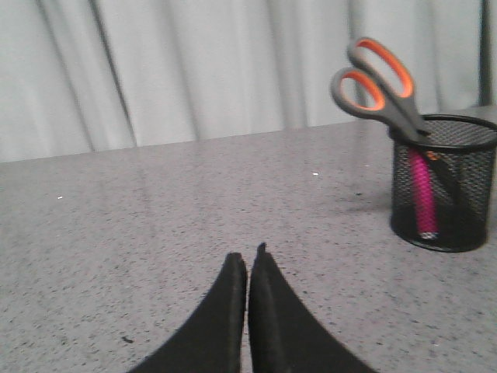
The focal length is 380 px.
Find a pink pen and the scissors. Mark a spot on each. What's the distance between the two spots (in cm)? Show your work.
Pink pen: at (427, 225), depth ≈ 32.6 cm
Scissors: at (394, 108), depth ≈ 32.5 cm
Difference across the image ≈ 10.3 cm
Depth difference = 32.6 - 32.5 = 0.1 cm
Straight-line distance = sqrt(difference across the image^2 + depth difference^2) = sqrt(10.3^2 + 0.1^2) = 10.3 cm
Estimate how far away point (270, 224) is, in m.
0.391
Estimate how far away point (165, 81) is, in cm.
60.9
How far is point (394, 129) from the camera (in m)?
0.326
